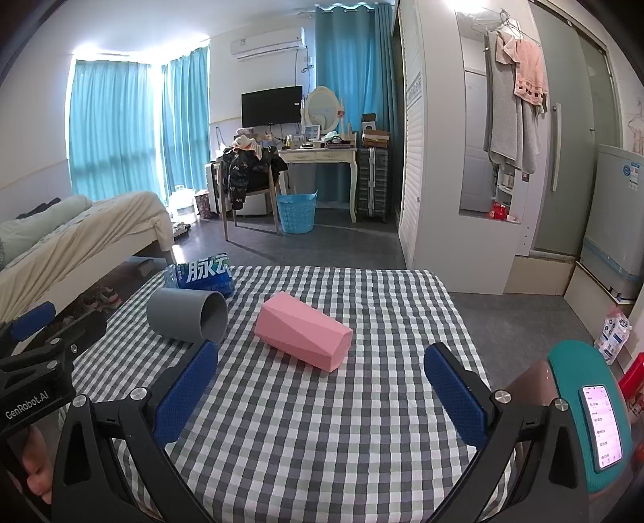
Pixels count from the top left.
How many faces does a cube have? A cube has six faces.
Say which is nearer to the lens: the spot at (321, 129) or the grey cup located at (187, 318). the grey cup located at (187, 318)
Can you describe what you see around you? I see a small bedroom with a table covered by a black and white checked cloth, where a pink cup-like object and a grey cup-like object lie on their sides near a blue packet. Behind it are a bed, a desk with a mirror, a chair draped with clothes and teal curtains. My gripper jaws with blue pads reach in from the bottom of the view.
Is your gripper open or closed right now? My gripper is open.
